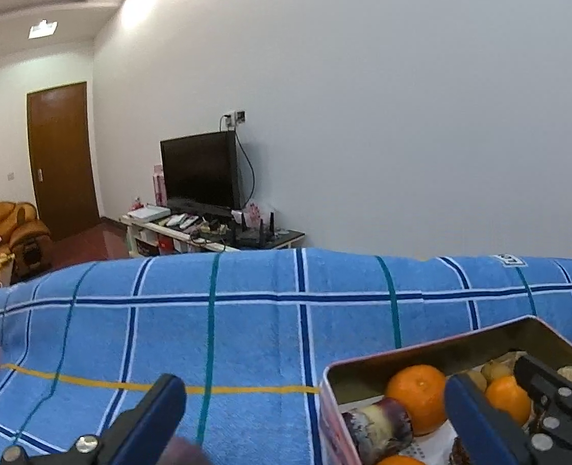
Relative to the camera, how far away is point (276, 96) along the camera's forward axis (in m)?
1.518

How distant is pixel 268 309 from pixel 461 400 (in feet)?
0.617

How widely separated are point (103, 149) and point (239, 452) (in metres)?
4.163

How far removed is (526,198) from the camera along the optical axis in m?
0.875

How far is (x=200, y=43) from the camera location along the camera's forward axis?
5.900ft

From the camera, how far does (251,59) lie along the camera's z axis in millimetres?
1560

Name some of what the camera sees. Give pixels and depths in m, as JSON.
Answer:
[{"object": "tin tray", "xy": [338, 429], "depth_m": 0.134}, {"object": "blue checked cloth", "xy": [272, 337], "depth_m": 0.241}]

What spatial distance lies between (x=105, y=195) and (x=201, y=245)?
296.6cm

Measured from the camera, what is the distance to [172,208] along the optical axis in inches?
83.90

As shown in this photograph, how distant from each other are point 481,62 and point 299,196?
41.73 inches

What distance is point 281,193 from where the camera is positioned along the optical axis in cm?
164.8

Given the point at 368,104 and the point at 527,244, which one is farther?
the point at 368,104

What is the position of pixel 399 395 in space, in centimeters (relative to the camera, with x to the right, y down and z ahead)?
(6.8, 9.7, 16.1)

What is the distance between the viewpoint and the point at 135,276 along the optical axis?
283 millimetres

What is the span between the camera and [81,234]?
364.1 cm

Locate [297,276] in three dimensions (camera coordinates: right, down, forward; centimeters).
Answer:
(1.0, 3.8, 27.2)

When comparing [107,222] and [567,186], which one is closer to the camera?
[567,186]

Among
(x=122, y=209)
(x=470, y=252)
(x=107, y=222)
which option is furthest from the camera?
(x=107, y=222)
